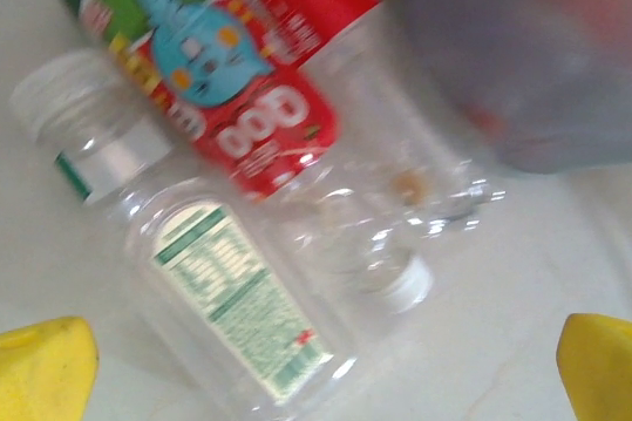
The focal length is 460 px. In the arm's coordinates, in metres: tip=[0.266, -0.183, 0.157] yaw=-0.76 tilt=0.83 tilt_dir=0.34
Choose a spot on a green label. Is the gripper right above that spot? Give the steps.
Green label: pixel (209, 259)
Going straight down, the gripper lands at: (226, 322)
Offset right in the picture ≈ -0.008 m
Offset up in the picture ≈ 0.021 m
Picture right, in the arm's axes = (cos(yaw), sin(yaw)) = (cos(-0.76), sin(-0.76)) = (0.725, -0.689)
Picture up, in the arm's axes = (-sin(yaw), cos(yaw)) = (0.689, 0.725)
Move = offset right · picture right + offset up · picture up = -0.008 · (0.725, -0.689) + 0.021 · (0.689, 0.725) = (0.009, 0.021) m
New position = tip + move = (0.266, -0.183) + (0.009, 0.021) = (0.275, -0.162) m
Distance to move = √(0.009² + 0.021²) = 0.023 m
Lined up (within 0.02 m)? 0.023 ≥ 0.02, so no
